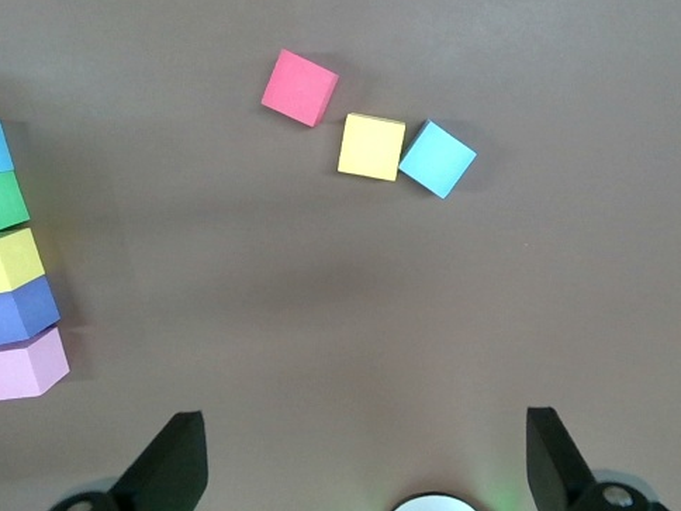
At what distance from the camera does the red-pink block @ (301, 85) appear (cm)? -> Estimated at 56 centimeters.
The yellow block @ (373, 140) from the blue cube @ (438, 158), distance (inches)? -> 3 inches
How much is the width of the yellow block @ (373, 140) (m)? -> Maybe 0.06 meters.
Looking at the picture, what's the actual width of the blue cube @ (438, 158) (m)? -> That'd be about 0.06 meters.
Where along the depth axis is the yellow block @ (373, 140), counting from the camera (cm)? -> Depth: 57 centimeters.
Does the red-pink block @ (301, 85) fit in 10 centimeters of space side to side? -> Yes.
